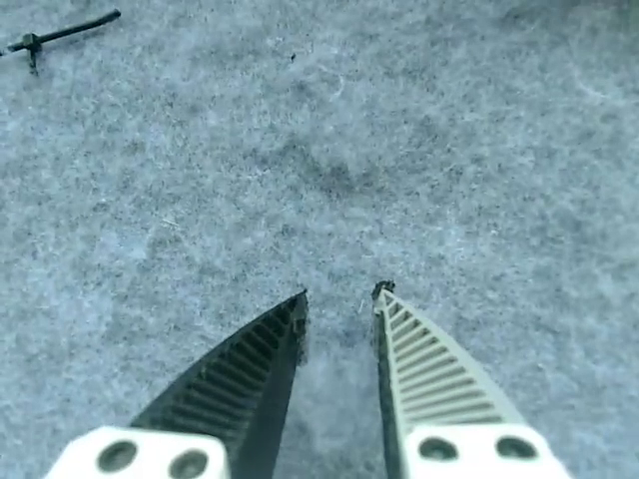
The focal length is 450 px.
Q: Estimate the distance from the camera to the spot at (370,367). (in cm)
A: 13.3 centimetres
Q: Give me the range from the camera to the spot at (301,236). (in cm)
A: 13.9 centimetres
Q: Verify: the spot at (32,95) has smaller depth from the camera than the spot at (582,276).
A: no
